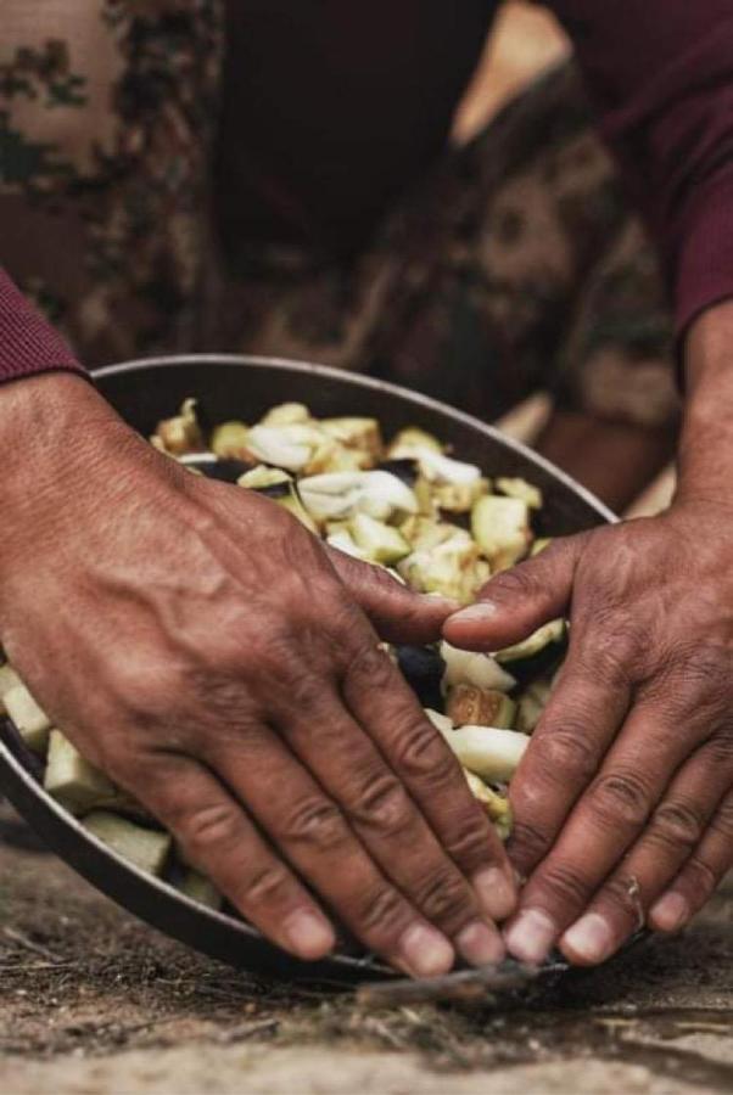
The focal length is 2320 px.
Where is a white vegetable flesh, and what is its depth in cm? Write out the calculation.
Position in the image: (130, 840)
Endpoints: (85, 816), (166, 859)
Apparent size = √((166 − 85)² + (859 − 816)²) = 92 px
True size ≈ 2.7 cm
Depth = focal length × true size ÷ apparent size = 2320 × 2.7 ÷ 92 = 68.1 cm
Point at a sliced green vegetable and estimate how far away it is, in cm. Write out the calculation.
Position in the image: (488, 751)
Endpoints: (443, 736), (520, 759)
Apparent size = √((520 − 443)² + (759 − 736)²) = 80 px
True size ≈ 2.5 cm
Depth = focal length × true size ÷ apparent size = 2320 × 2.5 ÷ 80 = 72.5 cm
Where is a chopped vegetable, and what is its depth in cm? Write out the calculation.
Position in the image: (357, 495)
Endpoints: (301, 494), (415, 498)
Apparent size = √((415 − 301)² + (498 − 494)²) = 114 px
True size ≈ 3.9 cm
Depth = focal length × true size ÷ apparent size = 2320 × 3.9 ÷ 114 = 79.4 cm
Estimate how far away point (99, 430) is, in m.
0.702
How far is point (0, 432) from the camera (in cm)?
70.0
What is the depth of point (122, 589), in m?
0.669
